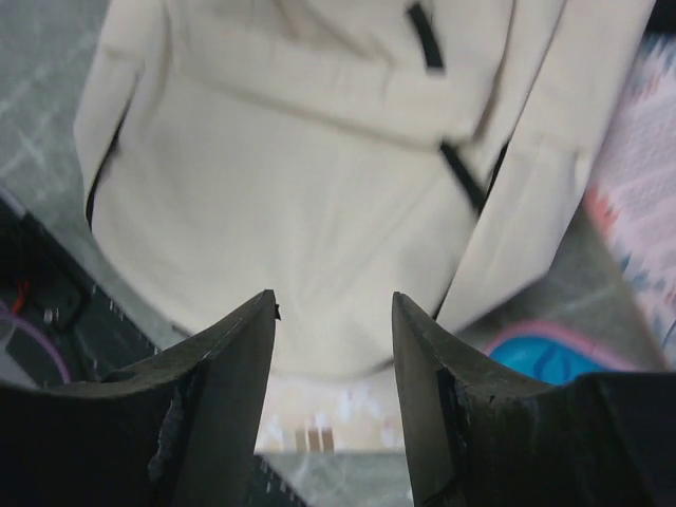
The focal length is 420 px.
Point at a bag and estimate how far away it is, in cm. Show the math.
Position in the image: (296, 160)
Edges: (83, 192), (582, 192)
Apparent size = 582 - 83 = 499 px
True size ≈ 34.2 cm
Depth = focal length × true size / apparent size = 420 × 34.2 / 499 = 28.8 cm
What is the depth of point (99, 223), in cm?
31.1
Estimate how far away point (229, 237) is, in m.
0.287
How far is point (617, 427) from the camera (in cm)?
3.1
